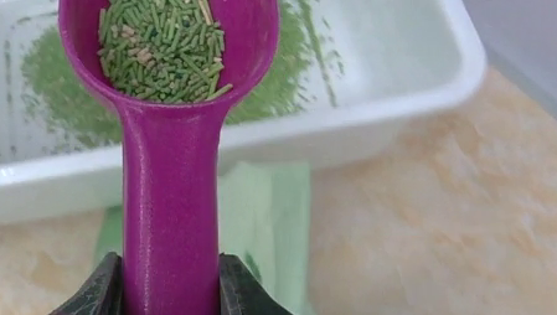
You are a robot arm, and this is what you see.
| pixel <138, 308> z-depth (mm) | 114 |
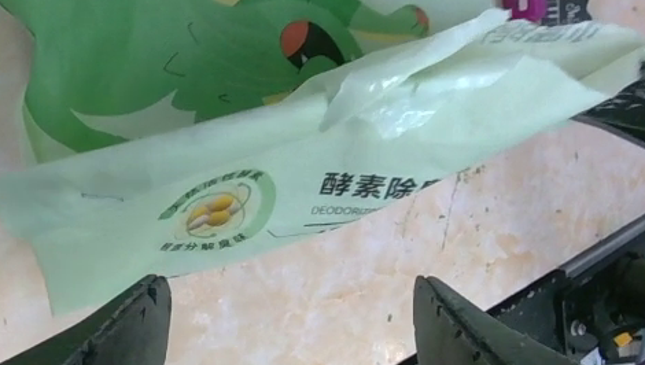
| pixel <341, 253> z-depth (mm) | 348 |
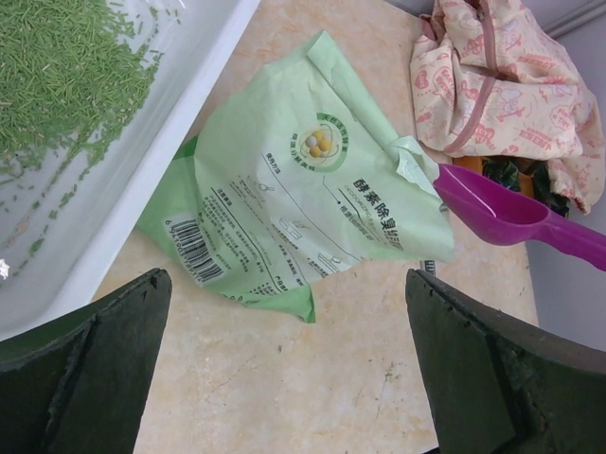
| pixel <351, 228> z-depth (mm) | 324 |
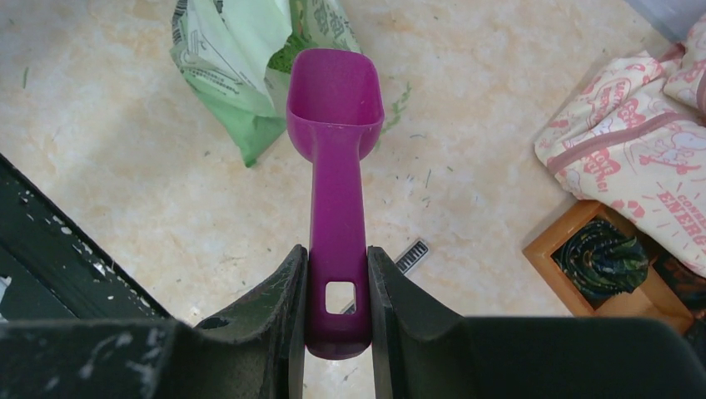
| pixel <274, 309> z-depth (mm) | 82 |
